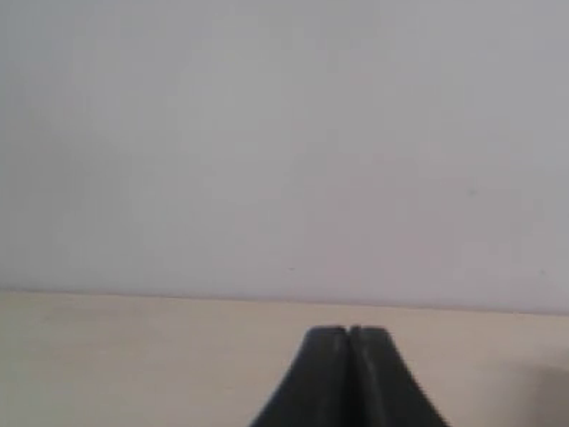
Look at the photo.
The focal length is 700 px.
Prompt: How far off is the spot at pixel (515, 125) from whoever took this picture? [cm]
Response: about 61.3 cm

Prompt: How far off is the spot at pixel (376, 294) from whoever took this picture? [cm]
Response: about 70.8 cm

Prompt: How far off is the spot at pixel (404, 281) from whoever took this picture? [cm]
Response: about 69.8 cm

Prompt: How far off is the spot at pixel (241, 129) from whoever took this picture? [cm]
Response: about 64.4 cm

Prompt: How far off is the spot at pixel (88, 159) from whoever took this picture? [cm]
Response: about 67.6 cm

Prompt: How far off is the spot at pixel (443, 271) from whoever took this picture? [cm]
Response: about 68.8 cm

